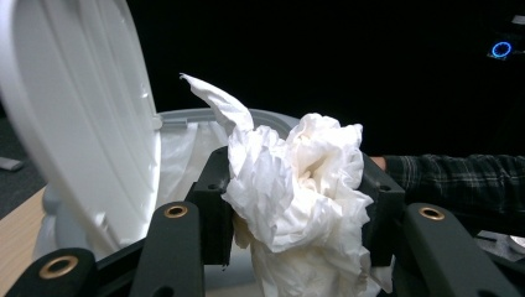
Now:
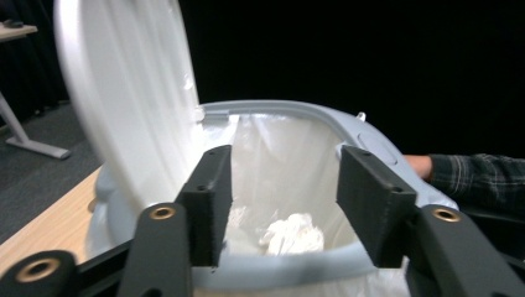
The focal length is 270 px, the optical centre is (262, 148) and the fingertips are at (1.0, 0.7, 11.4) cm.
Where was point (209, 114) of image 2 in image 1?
[167, 122]
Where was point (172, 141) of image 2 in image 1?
[127, 151]
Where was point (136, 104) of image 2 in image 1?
[83, 114]
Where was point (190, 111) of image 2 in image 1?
[147, 120]
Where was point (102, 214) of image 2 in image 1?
[50, 227]
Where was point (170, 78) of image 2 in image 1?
[123, 87]
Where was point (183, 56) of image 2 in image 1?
[139, 66]
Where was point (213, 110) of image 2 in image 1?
[171, 119]
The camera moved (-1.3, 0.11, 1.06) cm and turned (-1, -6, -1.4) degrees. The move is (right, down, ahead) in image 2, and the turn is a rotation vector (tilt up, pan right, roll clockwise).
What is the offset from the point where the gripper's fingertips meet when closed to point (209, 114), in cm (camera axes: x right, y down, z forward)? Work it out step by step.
Same point in image 1: (167, 122)
Lens distortion: small
Corrected for the turn = (167, 122) rotated by (1, 6, 1.4) degrees = (198, 116)
Disparity in x = 198 - 209 = -11 px
Pixels from centre = 198 - 262 = -64 px
Depth = (focal length · move right - pixels from centre · move ahead) / disparity = (270 · (-1.3) - (-64) · 1.06) / (-11) = (-351 - (-67.84)) / (-11) = -283.16 / (-11) = 25.7 cm
Right of the camera = (x - centre x) · depth / focal length = (209 - 262) · 25.7 / 270 = -5.0 cm
Down from the camera = (y - centre y) · depth / focal length = (114 - 148) · 25.7 / 270 = -3.2 cm
From the fingertips = (right, down, depth) - fingertips = (-5.0, -3.2, 25.7) - (1.0, 0.7, 11.4) = (-6.0, -3.9, 14.3) cm
Between the fingers? no
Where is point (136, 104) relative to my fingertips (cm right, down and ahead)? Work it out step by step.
Same point in image 1: (83, 114)
Lens distortion: small, but the point shifts too little to triangulate reliably
Depth ≈ 13.0 cm
Right of the camera = (x - centre x) · depth / focal length = (136 - 262) · 13.0 / 270 = -6.1 cm
Down from the camera = (y - centre y) · depth / focal length = (104 - 148) · 13.0 / 270 = -2.1 cm
From the fingertips = (right, down, depth) - fingertips = (-6.1, -2.1, 13.0) - (1.0, 0.7, 11.4) = (-7.1, -2.8, 1.6) cm
Between the fingers? no
